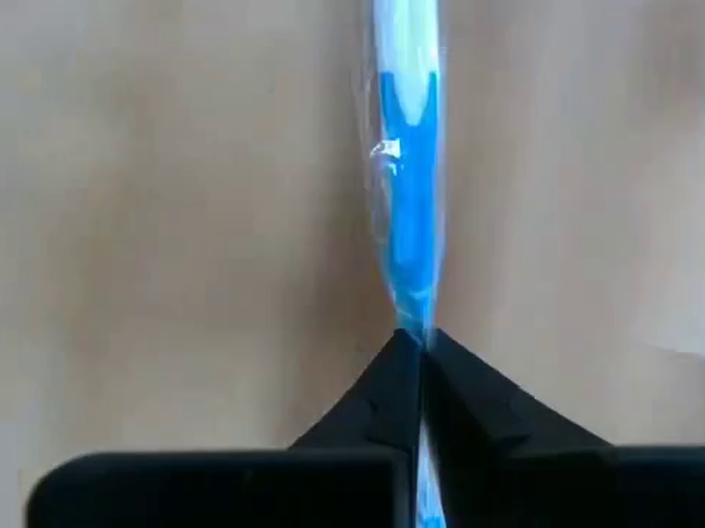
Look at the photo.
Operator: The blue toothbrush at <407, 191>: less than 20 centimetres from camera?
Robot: Yep
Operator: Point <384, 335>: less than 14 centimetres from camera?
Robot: Yep
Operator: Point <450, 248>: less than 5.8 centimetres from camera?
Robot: Nope
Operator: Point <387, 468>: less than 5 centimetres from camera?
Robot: Yep
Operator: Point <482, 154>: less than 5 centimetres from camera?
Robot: Nope
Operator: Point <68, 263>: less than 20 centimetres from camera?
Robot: Yep
